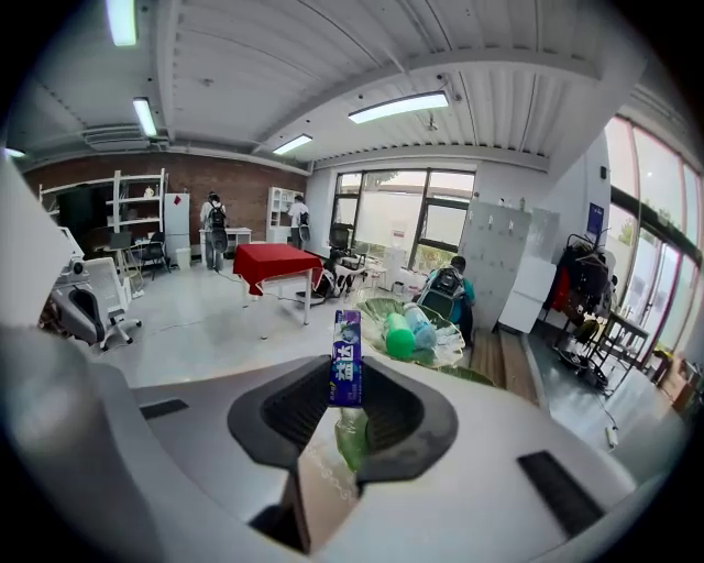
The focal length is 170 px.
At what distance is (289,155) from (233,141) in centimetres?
156.6

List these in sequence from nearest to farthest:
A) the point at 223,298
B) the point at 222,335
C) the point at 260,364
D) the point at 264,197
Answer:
the point at 260,364 → the point at 222,335 → the point at 223,298 → the point at 264,197

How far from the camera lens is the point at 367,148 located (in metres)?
3.242

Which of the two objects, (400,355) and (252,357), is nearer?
(400,355)

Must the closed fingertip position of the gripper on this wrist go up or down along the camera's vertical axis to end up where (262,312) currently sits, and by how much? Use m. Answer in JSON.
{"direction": "down", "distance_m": 0.374}

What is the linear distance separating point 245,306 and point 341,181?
416.7 cm

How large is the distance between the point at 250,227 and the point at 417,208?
429.0 cm

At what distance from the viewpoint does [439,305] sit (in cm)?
164.3

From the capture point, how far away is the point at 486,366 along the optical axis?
4.253 ft

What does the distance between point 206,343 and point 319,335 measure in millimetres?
1131

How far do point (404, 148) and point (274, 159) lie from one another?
3326 millimetres

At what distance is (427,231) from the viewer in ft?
10.427

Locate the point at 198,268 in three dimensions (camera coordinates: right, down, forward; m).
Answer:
(-3.116, -0.190, 2.786)

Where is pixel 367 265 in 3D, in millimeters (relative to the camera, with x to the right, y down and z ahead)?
(379, -240, 3184)

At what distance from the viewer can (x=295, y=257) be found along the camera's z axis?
4.897 feet

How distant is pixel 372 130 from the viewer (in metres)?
2.395

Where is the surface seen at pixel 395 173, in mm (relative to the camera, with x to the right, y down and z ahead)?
(1080, -2401, 3378)

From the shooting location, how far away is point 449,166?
2.518 metres

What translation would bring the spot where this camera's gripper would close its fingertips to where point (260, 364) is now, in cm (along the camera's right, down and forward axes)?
(-72.1, 66.4, 109.0)

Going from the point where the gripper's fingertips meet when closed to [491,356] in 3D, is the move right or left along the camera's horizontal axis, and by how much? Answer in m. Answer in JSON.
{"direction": "right", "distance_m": 1.617}

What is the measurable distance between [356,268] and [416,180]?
2285 millimetres

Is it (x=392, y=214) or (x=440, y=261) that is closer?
(x=440, y=261)

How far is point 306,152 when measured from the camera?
3.695m

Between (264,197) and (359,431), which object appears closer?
(359,431)

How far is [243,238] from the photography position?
363.6 cm

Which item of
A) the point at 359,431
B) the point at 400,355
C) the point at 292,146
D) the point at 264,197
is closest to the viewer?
the point at 400,355

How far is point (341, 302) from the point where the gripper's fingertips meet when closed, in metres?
2.418
